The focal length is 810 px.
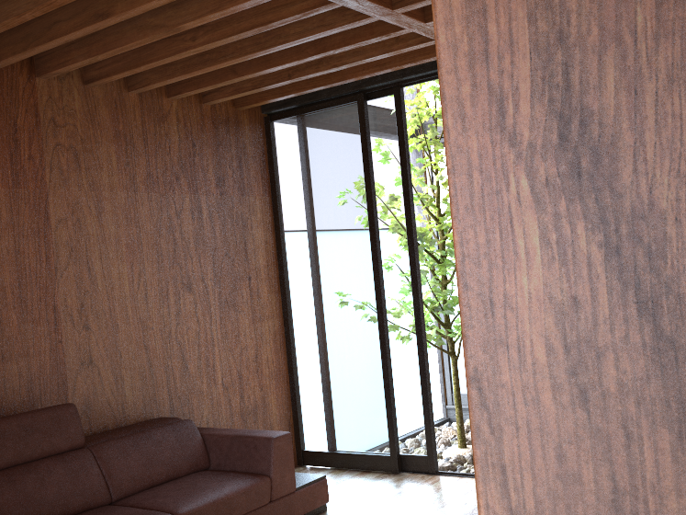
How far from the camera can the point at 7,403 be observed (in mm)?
3627

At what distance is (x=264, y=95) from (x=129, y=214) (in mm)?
1170

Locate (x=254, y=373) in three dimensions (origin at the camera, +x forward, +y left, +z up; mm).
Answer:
(4994, 544, -717)

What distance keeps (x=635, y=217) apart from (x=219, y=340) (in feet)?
15.1

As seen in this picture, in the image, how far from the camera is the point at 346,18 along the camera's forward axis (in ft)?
11.7

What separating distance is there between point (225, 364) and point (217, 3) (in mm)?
2259

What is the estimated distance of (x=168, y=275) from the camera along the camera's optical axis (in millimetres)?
4491

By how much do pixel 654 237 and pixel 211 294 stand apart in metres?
4.58

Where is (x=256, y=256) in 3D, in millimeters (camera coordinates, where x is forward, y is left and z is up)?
(5108, 542, 8)

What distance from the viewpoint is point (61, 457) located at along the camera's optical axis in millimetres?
3510

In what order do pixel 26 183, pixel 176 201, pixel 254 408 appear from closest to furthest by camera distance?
pixel 26 183 → pixel 176 201 → pixel 254 408

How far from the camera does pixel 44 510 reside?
3.30 meters

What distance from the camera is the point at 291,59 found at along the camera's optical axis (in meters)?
4.09

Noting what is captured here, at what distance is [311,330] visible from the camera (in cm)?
516

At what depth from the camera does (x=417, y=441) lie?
480cm

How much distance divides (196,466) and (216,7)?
7.10 ft

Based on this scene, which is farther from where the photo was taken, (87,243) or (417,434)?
(417,434)

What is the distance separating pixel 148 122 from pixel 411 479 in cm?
250

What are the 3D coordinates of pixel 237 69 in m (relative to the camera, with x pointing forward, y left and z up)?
(4.30, 0.55, 0.98)

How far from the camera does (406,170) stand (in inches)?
187

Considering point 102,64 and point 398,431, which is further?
point 398,431

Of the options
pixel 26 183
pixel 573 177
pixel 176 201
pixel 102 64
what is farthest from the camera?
pixel 176 201

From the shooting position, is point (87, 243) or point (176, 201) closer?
point (87, 243)
